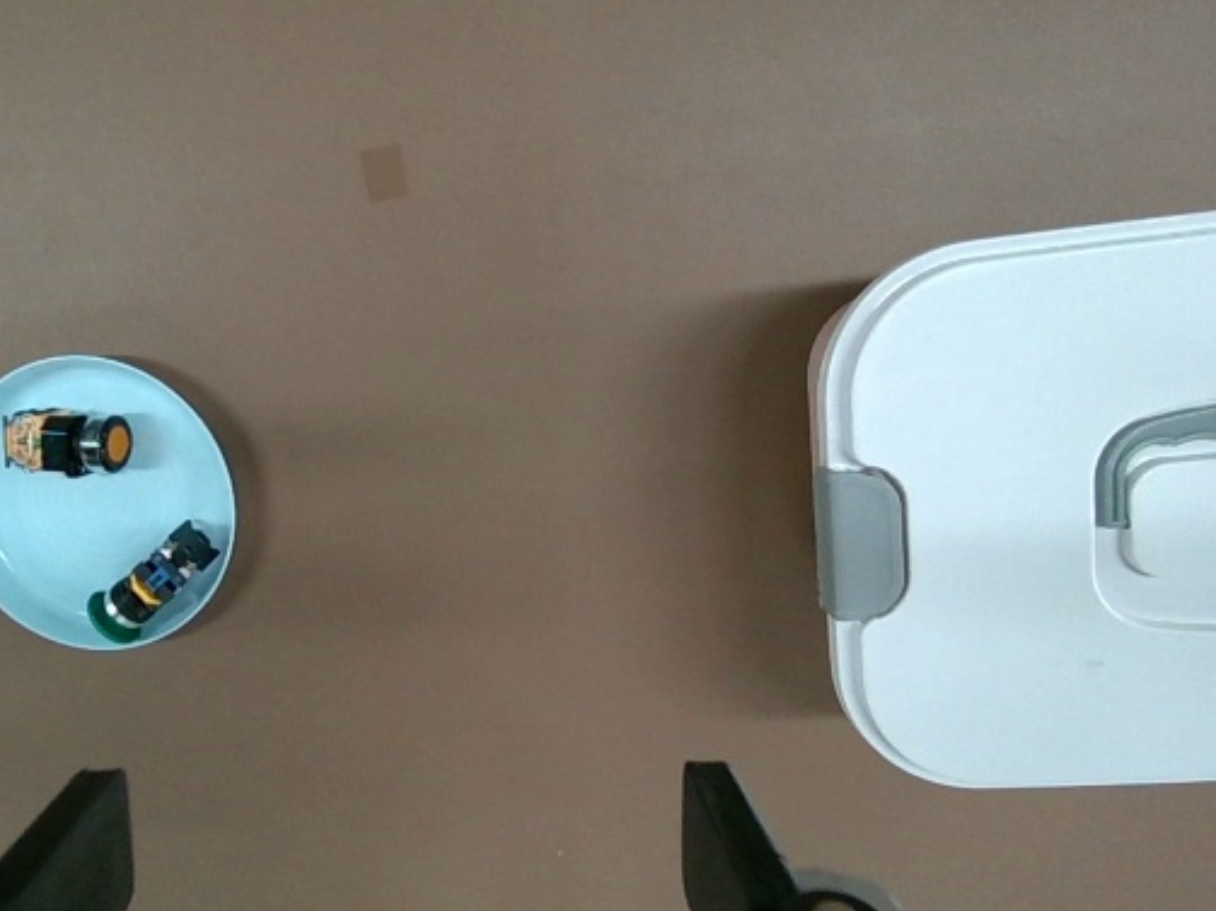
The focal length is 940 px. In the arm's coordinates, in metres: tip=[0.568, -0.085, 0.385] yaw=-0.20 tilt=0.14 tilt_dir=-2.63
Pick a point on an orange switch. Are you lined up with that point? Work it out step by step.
Orange switch: pixel (73, 443)
Going straight down, the gripper lands at: (527, 412)
Offset right in the picture ≈ -0.265 m
Offset up in the picture ≈ -0.013 m
Picture right, in the arm's axes = (cos(yaw), sin(yaw)) = (cos(-0.20), sin(-0.20)) = (0.980, -0.199)
Picture up, in the arm's axes = (-sin(yaw), cos(yaw)) = (0.199, 0.980)
Move = offset right × picture right + offset up × picture up = -0.265 × (0.980, -0.199) + (-0.013) × (0.199, 0.980) = (-0.262, 0.040) m
New position = tip + move = (0.568, -0.085) + (-0.262, 0.040) = (0.306, -0.045) m
Length of the move = √((-0.262)² + 0.040²) = 0.265 m
Lined up (within 0.02 m)? 0.265 ≥ 0.02, so no
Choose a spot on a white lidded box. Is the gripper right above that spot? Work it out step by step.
White lidded box: pixel (1045, 491)
Going straight down, the gripper lands at: (527, 412)
Offset right in the picture ≈ 0.220 m
Offset up in the picture ≈ -0.007 m
Picture right, in the arm's axes = (cos(yaw), sin(yaw)) = (cos(-0.20), sin(-0.20)) = (0.980, -0.199)
Picture up, in the arm's axes = (-sin(yaw), cos(yaw)) = (0.199, 0.980)
Move = offset right × picture right + offset up × picture up = 0.220 × (0.980, -0.199) + (-0.007) × (0.199, 0.980) = (0.214, -0.051) m
New position = tip + move = (0.568, -0.085) + (0.214, -0.051) = (0.782, -0.136) m
Length of the move = √(0.214² + (-0.051)²) = 0.220 m
Lined up (within 0.02 m)? 0.220 ≥ 0.02, so no
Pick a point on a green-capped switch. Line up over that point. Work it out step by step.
Green-capped switch: pixel (155, 583)
Going straight down, the gripper lands at: (527, 412)
Offset right in the picture ≈ -0.217 m
Offset up in the picture ≈ -0.095 m
Picture right, in the arm's axes = (cos(yaw), sin(yaw)) = (cos(-0.20), sin(-0.20)) = (0.980, -0.199)
Picture up, in the arm's axes = (-sin(yaw), cos(yaw)) = (0.199, 0.980)
Move = offset right × picture right + offset up × picture up = -0.217 × (0.980, -0.199) + (-0.095) × (0.199, 0.980) = (-0.232, -0.050) m
New position = tip + move = (0.568, -0.085) + (-0.232, -0.050) = (0.336, -0.135) m
Length of the move = √((-0.232)² + (-0.050)²) = 0.237 m
Already lined up (within 0.02 m)? 0.237 ≥ 0.02, so no
